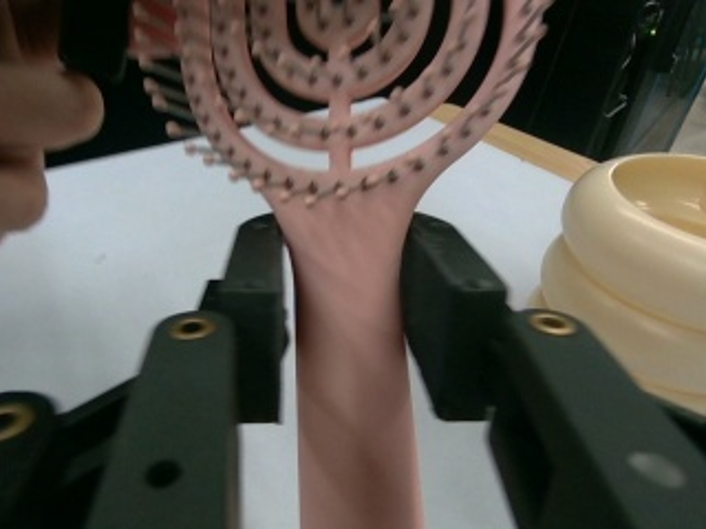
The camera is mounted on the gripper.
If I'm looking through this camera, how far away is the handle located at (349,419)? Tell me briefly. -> Maybe 91 mm.
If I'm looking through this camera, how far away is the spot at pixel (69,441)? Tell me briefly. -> Maybe 59 mm.
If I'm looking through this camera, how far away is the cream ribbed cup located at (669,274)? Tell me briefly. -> Maybe 178 mm.
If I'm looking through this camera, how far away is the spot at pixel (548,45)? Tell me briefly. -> Maybe 1233 mm.
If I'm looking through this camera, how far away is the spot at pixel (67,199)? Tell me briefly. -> Maybe 356 mm.
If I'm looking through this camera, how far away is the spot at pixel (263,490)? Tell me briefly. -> Maybe 192 mm.
